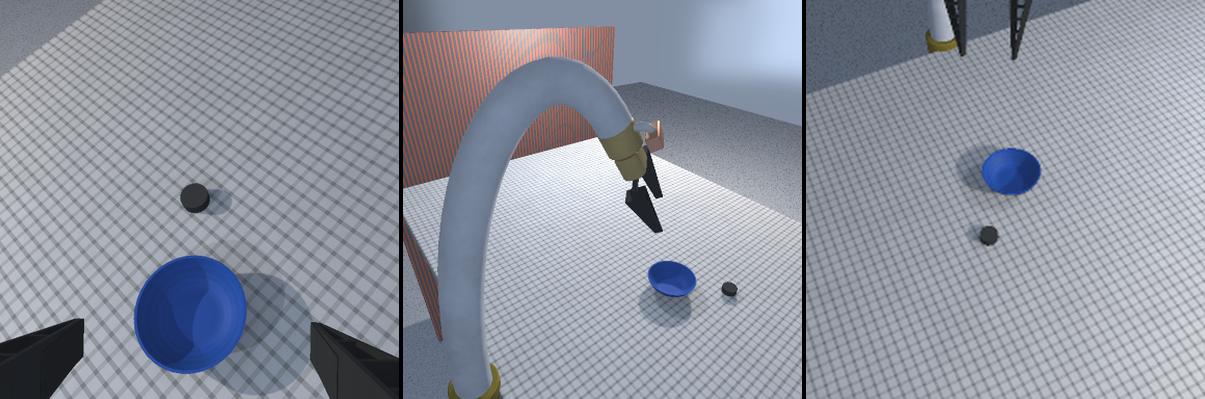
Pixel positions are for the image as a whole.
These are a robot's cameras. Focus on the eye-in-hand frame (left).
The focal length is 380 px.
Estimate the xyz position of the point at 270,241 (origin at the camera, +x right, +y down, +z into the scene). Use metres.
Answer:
(0.085, 0.050, 0.445)

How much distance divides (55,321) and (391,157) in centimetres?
45.7

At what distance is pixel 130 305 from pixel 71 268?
3.83 inches

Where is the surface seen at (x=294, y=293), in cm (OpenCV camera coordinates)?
(10.5, 10.4, 41.1)

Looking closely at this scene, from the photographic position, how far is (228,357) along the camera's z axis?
0.396 meters

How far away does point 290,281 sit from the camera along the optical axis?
0.417 meters

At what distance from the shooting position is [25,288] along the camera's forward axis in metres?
0.490

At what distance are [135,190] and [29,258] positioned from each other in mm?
163

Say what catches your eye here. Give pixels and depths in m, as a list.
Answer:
- bowl (190, 314): 0.422 m
- cap (195, 197): 0.479 m

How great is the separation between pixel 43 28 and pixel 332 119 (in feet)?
7.339

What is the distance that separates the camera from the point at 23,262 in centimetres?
50.9

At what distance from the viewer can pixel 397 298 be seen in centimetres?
38.4

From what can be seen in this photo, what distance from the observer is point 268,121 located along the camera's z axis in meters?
0.529

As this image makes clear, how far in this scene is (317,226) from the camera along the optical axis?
0.441 m

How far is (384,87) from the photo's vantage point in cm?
51.2
